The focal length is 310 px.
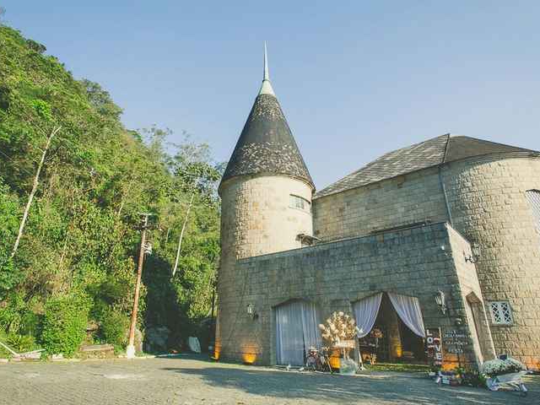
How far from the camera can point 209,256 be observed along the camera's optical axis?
26.8m

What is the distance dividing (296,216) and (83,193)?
12344 mm

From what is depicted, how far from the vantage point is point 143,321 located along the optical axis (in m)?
17.1

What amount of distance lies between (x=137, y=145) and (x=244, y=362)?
26.3 metres

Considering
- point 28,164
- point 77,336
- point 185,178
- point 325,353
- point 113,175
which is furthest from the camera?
point 185,178

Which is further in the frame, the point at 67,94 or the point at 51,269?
the point at 67,94

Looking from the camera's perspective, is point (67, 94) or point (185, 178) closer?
point (67, 94)

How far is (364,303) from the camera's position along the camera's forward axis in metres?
10.4

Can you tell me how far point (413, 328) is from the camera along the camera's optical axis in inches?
371

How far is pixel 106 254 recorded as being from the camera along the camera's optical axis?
17.5 meters

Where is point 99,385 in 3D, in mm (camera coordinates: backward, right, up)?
(-6530, -3536, -3797)

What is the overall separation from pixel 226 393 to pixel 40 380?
4.30 metres

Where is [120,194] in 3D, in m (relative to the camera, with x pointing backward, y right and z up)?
(-20.04, -9.56, 0.52)

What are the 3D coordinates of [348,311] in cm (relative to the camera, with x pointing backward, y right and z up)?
(-1052, 264, -365)

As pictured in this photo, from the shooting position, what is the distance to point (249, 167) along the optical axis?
15.2 m

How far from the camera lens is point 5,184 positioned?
15.7 m

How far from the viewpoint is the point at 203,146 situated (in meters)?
30.5

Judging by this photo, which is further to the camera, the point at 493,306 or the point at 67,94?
the point at 67,94

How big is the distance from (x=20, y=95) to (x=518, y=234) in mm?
24645

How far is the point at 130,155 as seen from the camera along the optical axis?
76.5ft

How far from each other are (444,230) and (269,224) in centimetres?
715

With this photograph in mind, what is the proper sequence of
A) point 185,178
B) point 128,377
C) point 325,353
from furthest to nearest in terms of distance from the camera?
point 185,178, point 325,353, point 128,377

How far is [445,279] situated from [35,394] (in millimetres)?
9943
